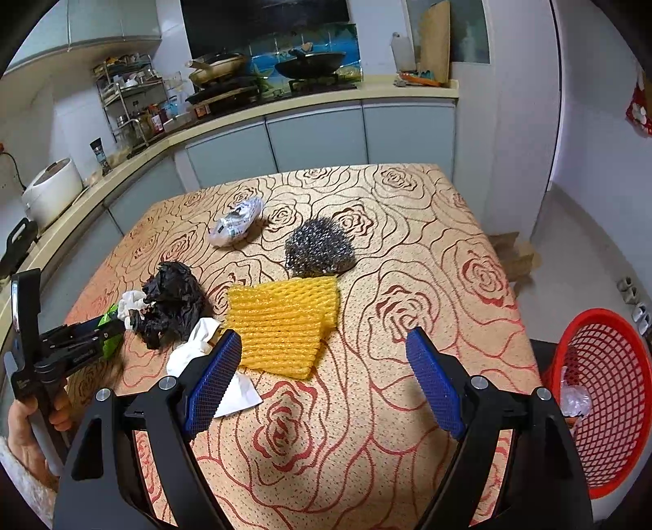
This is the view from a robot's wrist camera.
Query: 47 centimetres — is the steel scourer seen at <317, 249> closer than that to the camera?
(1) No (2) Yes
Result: 2
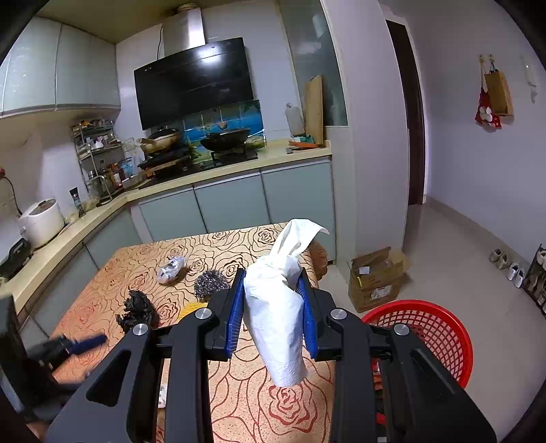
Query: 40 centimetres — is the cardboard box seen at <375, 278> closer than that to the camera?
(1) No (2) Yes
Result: 1
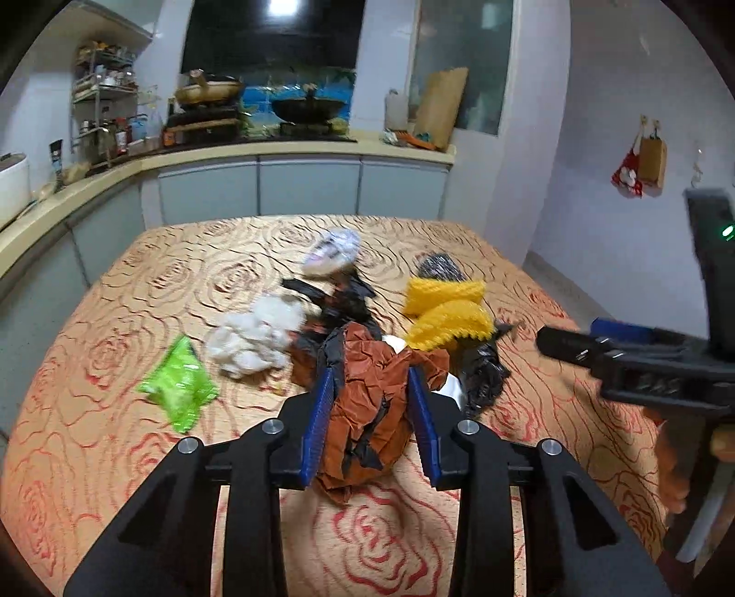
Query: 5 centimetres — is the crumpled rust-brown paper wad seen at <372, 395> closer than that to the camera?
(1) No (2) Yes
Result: 1
